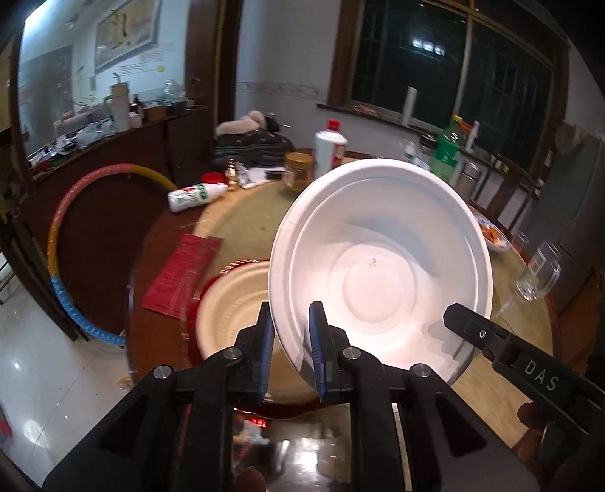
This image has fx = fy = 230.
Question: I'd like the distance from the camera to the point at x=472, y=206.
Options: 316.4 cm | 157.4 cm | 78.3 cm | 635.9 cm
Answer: 78.3 cm

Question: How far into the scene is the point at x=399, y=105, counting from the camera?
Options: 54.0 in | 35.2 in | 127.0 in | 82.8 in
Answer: 54.0 in

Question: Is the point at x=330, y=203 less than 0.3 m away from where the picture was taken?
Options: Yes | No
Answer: Yes

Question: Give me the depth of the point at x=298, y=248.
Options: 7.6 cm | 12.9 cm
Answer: 12.9 cm

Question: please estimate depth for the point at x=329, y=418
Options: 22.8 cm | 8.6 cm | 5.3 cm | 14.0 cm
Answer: 22.8 cm

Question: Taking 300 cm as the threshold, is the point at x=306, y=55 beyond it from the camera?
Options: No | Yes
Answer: No

